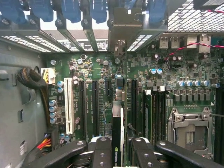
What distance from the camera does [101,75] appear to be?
0.718ft

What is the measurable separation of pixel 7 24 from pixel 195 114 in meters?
0.266

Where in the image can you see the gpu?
(117, 122)

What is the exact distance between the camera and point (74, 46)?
177mm

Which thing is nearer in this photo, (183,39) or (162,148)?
(162,148)

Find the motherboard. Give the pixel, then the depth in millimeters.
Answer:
(94,94), 218 millimeters

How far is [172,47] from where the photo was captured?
20.5cm

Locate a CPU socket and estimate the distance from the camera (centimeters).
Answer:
(189, 131), 22.8 centimeters

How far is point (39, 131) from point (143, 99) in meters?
0.164

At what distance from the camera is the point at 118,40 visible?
0.144 meters

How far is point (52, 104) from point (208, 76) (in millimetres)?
258

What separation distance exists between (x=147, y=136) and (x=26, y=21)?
8.16 inches

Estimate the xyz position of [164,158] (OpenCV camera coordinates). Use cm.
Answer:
(3.6, 4.9, 9.3)

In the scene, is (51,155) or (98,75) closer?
(51,155)

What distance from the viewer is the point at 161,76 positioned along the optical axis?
222mm

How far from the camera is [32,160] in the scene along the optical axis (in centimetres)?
16.0

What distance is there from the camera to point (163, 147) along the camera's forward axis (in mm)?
95

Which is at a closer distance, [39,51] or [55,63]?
[39,51]

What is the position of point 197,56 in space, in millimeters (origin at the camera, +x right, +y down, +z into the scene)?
(139, -47, 222)

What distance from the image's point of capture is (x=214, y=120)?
0.232m
